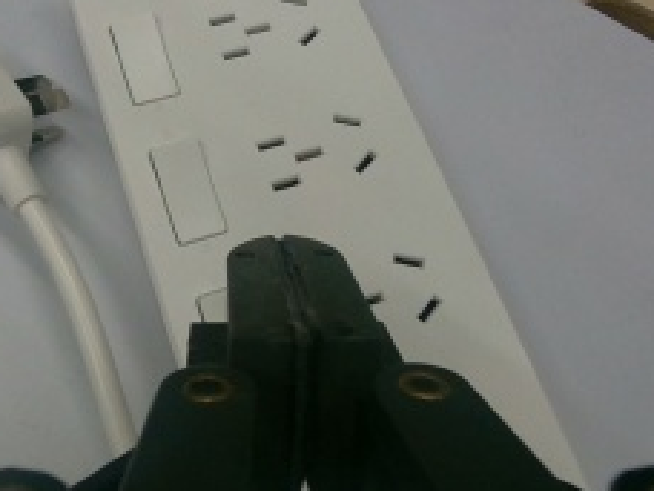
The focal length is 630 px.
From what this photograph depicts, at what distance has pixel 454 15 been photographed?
0.228 meters

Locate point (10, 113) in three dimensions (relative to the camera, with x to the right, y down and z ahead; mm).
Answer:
(-85, -36, 158)

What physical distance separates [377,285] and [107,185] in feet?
0.296

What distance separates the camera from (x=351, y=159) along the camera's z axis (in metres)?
0.176

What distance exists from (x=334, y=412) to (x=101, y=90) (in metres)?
0.133

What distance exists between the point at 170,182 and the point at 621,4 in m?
0.193

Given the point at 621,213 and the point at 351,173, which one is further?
the point at 621,213

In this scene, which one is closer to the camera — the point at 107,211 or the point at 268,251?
the point at 268,251

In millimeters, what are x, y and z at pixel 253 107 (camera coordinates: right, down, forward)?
(-21, -39, 176)

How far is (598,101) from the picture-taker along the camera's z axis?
225 millimetres

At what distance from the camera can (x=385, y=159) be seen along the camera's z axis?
0.582ft

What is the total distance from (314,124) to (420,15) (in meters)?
0.076

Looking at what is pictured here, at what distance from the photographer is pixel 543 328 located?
0.646ft

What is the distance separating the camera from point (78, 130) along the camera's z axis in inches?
7.64

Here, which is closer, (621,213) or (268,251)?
(268,251)

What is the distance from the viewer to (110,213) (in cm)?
18.7

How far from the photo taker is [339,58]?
0.610ft
